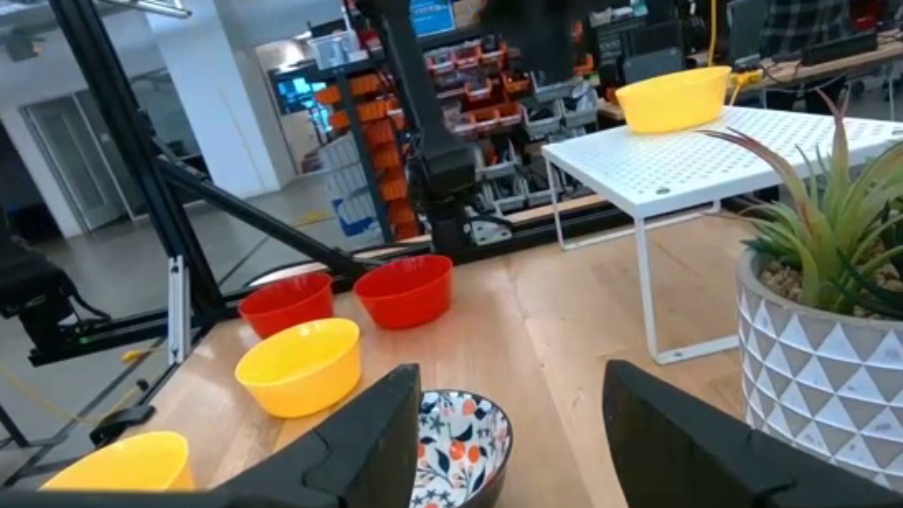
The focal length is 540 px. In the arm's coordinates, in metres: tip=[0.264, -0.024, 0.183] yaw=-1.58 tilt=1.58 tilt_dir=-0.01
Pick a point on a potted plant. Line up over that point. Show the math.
Potted plant: pixel (859, 269)
Where the gripper would land: below the image
Offset right in the image: about 0.149 m
Offset up in the image: about 0.114 m
Image right, in the arm's axes = (cos(yaw), sin(yaw)) = (cos(-1.58), sin(-1.58)) = (-0.009, -1.000)
Image up, in the arm's axes = (-sin(yaw), cos(yaw)) = (1.000, -0.009)
Move = offset right * image right + offset up * image up = 0.149 * (-0.009, -1.000) + 0.114 * (1.000, -0.009) = (0.113, -0.150) m
New position = tip + move = (0.264, -0.024) + (0.113, -0.150) = (0.377, -0.174) m
Distance to move = sqrt(0.113^2 + (-0.150)^2) = 0.188 m
Lined up before moving (within 0.02 m)? 0.188 >= 0.02, so no
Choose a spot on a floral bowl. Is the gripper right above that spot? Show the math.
Floral bowl: pixel (463, 423)
Where the gripper would land: below the image
Offset right in the image: about -0.040 m
Offset up in the image: about 0.198 m
Image right, in the arm's axes = (cos(yaw), sin(yaw)) = (cos(-1.58), sin(-1.58)) = (-0.009, -1.000)
Image up, in the arm's axes = (-sin(yaw), cos(yaw)) = (1.000, -0.009)
Move = offset right * image right + offset up * image up = -0.040 * (-0.009, -1.000) + 0.198 * (1.000, -0.009) = (0.198, 0.038) m
New position = tip + move = (0.264, -0.024) + (0.198, 0.038) = (0.462, 0.014) m
Distance to move = sqrt(0.198^2 + 0.038^2) = 0.202 m
Lined up (within 0.02 m)? 0.202 >= 0.02, so no
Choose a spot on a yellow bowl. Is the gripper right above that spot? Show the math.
Yellow bowl: pixel (306, 388)
Where the gripper would land: below the image
Offset right in the image: about -0.180 m
Offset up in the image: about 0.308 m
Image right, in the arm's axes = (cos(yaw), sin(yaw)) = (cos(-1.58), sin(-1.58)) = (-0.009, -1.000)
Image up, in the arm's axes = (-sin(yaw), cos(yaw)) = (1.000, -0.009)
Move = offset right * image right + offset up * image up = -0.180 * (-0.009, -1.000) + 0.308 * (1.000, -0.009) = (0.310, 0.177) m
New position = tip + move = (0.264, -0.024) + (0.310, 0.177) = (0.574, 0.153) m
Distance to move = sqrt(0.310^2 + 0.177^2) = 0.357 m
Lined up (within 0.02 m)? 0.357 >= 0.02, so no
